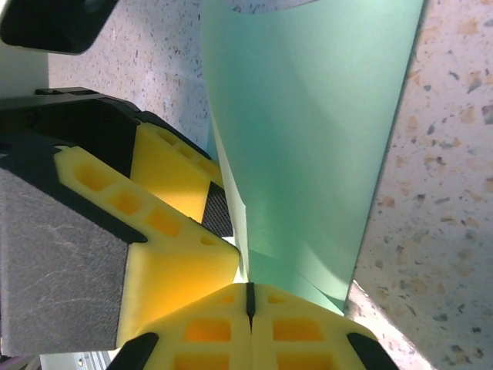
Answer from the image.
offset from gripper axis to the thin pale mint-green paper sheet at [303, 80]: 0.02m right, 0.06m up.
